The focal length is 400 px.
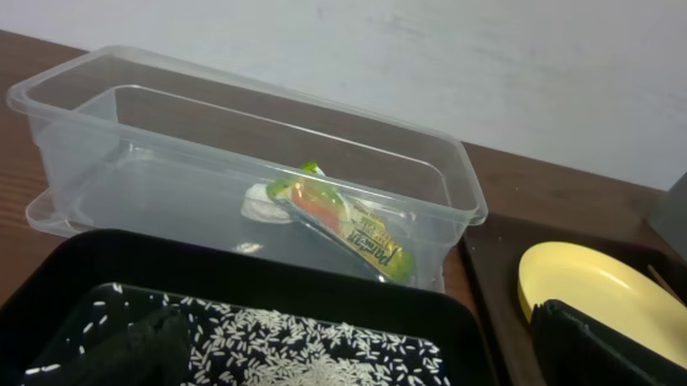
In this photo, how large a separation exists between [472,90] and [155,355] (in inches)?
22.80

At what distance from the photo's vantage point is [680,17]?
1.716ft

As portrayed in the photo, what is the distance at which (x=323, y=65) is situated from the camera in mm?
566

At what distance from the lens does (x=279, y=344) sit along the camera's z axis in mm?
263

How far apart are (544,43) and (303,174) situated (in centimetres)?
46.9

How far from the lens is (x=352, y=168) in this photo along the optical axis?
1.271 ft

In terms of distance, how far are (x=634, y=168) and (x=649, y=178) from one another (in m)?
0.04

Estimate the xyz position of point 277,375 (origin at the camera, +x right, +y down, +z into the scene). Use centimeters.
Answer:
(-4.0, 11.1, 24.6)

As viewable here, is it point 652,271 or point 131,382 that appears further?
point 652,271

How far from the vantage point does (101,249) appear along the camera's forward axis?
0.26m

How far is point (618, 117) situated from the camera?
0.60 meters

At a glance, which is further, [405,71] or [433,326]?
[405,71]

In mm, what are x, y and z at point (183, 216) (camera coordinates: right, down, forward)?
(-112, 16, 284)

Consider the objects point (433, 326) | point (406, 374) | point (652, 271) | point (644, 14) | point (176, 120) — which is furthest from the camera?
point (644, 14)

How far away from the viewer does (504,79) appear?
57.2cm

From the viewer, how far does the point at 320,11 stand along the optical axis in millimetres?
526

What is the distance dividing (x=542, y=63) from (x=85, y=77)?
21.88 inches

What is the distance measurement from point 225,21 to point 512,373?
52.3 cm

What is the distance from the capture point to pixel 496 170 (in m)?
0.57

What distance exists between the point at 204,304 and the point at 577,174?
613 mm

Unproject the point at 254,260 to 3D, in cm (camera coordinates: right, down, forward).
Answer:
(-5.8, 4.4, 26.6)

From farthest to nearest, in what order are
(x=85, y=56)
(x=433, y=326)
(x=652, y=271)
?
(x=652, y=271), (x=85, y=56), (x=433, y=326)

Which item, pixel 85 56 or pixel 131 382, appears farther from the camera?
pixel 85 56
